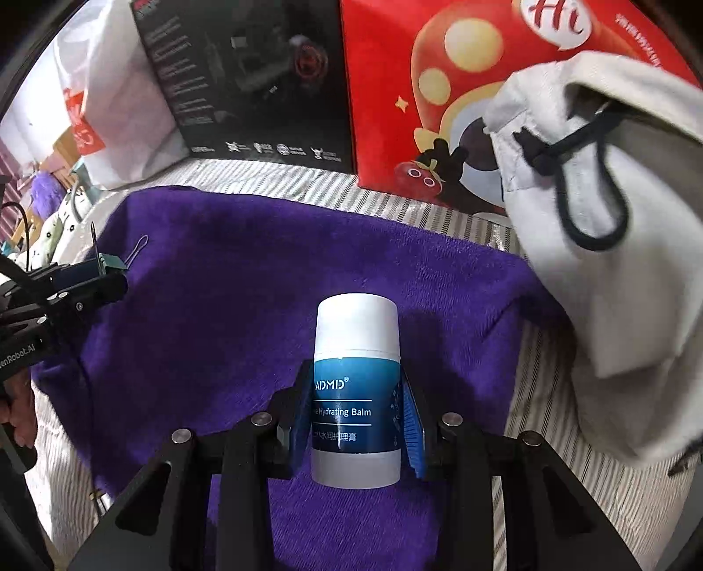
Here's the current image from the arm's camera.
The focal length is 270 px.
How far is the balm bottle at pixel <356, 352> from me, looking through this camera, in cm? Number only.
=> 9.4
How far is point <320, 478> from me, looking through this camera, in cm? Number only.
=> 8.0
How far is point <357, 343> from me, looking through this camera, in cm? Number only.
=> 9.5
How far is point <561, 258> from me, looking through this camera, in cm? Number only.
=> 7.0
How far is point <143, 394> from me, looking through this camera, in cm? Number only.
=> 13.2
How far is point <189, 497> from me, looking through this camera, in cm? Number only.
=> 4.3
